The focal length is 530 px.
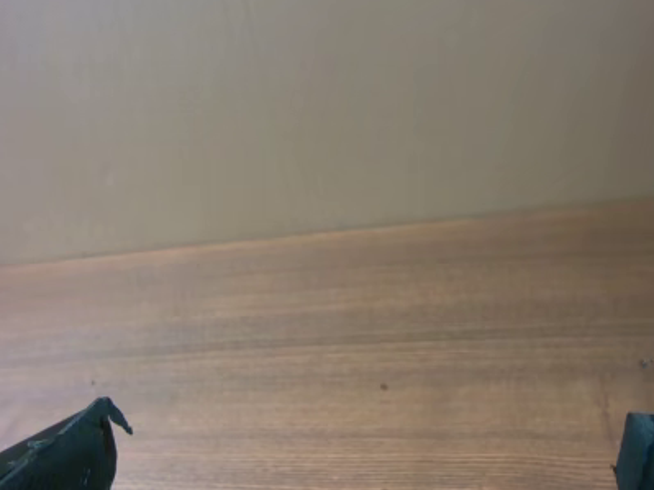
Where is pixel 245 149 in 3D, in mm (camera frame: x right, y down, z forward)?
(-95, -113, 644)

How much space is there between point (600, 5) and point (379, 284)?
13.66 inches

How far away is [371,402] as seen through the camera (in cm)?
37.4

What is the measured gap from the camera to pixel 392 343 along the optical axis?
430mm

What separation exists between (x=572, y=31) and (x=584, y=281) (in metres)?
0.253

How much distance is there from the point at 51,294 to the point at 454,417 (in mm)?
531

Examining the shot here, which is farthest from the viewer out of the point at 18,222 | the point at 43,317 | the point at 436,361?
the point at 18,222

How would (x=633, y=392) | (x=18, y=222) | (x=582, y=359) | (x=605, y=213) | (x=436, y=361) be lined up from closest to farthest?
(x=633, y=392) < (x=582, y=359) < (x=436, y=361) < (x=605, y=213) < (x=18, y=222)

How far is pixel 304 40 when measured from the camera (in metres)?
0.571

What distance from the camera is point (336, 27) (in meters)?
0.557

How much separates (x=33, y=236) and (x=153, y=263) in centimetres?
20.4

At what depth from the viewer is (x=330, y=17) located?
553 mm

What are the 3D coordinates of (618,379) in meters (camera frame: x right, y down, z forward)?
(0.194, 0.089, 0.335)

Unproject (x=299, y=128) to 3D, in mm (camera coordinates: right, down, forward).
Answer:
(-30, -134, 616)

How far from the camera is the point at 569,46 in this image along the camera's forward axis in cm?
51.3

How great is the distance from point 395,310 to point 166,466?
0.716 feet

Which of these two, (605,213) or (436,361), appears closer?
(436,361)

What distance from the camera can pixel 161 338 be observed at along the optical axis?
51.8cm

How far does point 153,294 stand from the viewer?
0.612 m

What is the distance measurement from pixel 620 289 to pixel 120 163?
584mm

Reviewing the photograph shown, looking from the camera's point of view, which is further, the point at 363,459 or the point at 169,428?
the point at 169,428

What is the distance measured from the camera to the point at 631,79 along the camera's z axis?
1.682 ft
